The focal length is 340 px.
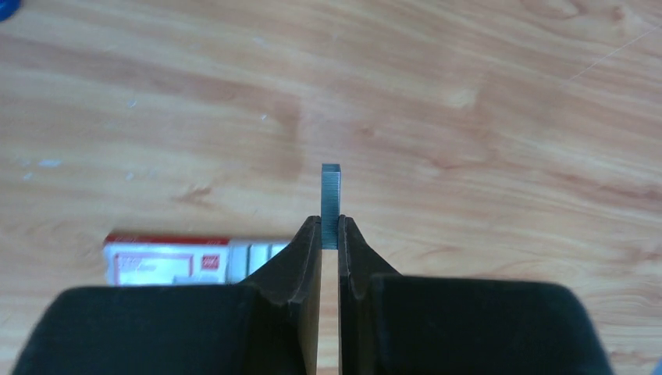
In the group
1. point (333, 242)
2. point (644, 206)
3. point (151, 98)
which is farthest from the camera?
point (644, 206)

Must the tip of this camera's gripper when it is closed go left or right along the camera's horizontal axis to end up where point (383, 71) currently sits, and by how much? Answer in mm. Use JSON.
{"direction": "right", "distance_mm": 34}

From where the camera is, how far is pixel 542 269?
0.285m

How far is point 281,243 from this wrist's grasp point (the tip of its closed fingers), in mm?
79

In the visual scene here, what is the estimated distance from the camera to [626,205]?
28.1 centimetres

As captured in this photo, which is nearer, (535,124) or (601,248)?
(535,124)

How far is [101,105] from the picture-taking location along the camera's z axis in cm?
17.2

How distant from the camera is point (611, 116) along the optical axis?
0.807 feet

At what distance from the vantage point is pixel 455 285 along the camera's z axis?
34mm

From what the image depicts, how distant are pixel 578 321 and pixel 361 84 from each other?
7.16 inches

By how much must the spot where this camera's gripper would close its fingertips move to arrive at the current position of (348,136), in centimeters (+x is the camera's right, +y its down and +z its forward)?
(1.4, -4.8, 5.8)

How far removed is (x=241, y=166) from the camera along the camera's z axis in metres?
0.199

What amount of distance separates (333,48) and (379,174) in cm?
8.3

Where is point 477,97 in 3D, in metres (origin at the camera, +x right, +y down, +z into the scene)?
(0.098, -0.058, 0.217)

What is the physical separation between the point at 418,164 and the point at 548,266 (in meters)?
0.166

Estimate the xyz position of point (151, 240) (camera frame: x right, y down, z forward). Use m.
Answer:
(-0.105, 0.032, 0.198)

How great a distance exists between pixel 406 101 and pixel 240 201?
0.120 metres

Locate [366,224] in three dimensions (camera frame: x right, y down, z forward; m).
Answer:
(0.027, 0.027, 0.232)

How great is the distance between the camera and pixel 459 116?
218 millimetres

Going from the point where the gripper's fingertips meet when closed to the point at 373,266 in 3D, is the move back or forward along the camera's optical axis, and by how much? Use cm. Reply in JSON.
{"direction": "back", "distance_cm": 5.9}

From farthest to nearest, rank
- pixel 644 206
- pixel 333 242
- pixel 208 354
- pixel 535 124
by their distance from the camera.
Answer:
1. pixel 644 206
2. pixel 535 124
3. pixel 333 242
4. pixel 208 354

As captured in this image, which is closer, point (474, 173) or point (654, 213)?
point (474, 173)

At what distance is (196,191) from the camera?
198 millimetres

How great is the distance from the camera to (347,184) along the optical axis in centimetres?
21.8

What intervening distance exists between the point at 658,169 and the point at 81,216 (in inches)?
16.68

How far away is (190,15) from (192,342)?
0.586ft

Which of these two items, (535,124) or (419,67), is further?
(535,124)
